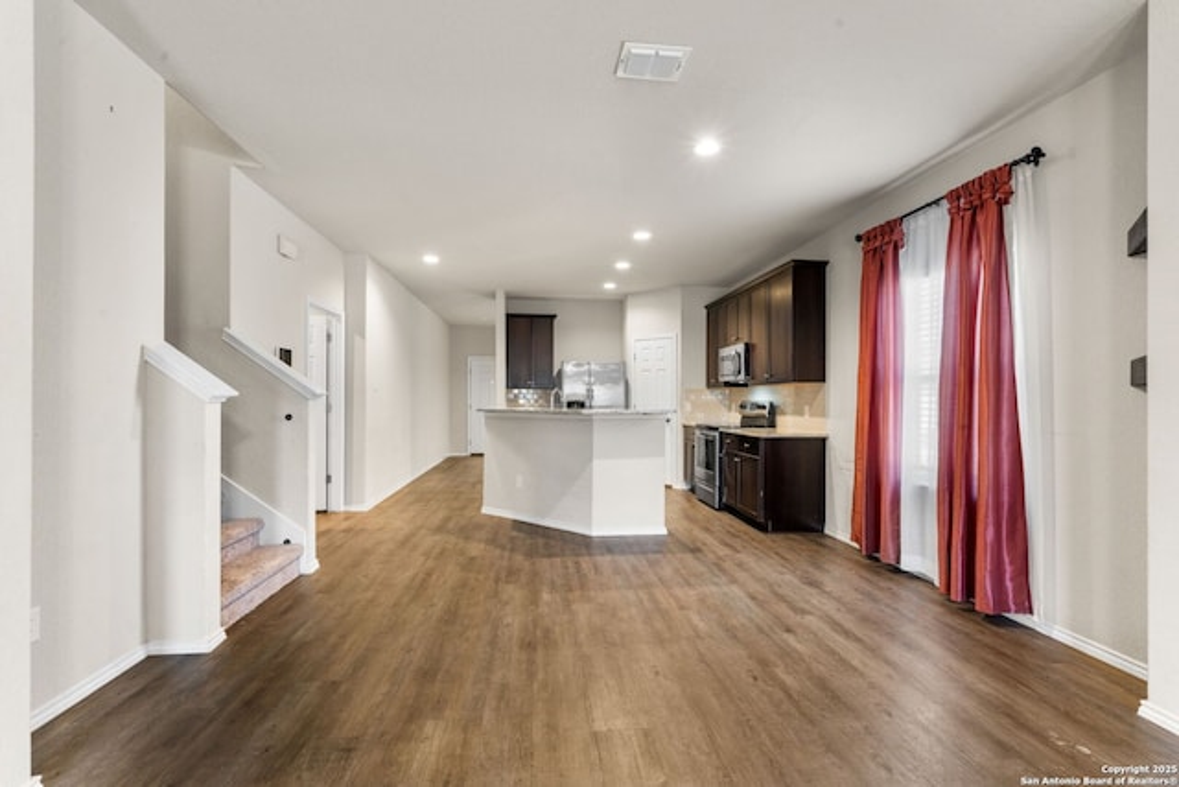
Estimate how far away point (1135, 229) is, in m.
2.223
